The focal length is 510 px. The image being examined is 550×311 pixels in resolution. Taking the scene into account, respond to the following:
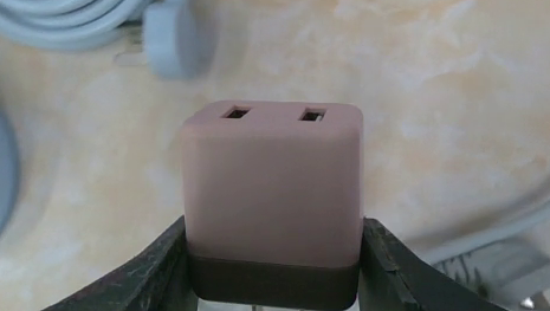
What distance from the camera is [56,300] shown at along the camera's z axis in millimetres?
268

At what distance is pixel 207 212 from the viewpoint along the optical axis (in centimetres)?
12.0

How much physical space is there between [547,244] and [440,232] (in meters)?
0.052

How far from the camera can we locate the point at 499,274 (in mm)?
220

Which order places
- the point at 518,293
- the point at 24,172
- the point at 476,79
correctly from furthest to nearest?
the point at 24,172
the point at 476,79
the point at 518,293

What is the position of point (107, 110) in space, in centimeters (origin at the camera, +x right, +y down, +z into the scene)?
(-8.6, -2.3, 26.7)

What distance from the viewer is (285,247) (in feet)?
0.392

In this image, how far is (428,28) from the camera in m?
0.253

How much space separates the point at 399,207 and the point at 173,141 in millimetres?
119

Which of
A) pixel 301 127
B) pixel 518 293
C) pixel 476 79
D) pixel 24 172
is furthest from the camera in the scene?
pixel 24 172

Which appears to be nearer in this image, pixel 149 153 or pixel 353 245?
pixel 353 245

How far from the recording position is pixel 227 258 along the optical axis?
123 millimetres

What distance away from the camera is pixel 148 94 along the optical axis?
26.5cm

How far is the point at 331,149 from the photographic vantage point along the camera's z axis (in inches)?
4.39

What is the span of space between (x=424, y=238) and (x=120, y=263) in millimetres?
154

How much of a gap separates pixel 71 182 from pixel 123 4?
0.096 m

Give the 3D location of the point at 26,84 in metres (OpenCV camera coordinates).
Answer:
(-0.129, -0.037, 0.271)

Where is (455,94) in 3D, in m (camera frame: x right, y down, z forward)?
(0.090, -0.031, 0.251)

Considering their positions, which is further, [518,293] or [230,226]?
[518,293]

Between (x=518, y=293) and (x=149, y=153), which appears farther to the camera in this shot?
(x=149, y=153)

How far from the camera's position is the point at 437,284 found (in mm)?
91

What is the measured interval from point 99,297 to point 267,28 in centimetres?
19.6

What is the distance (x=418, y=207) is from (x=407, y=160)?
2.4 cm
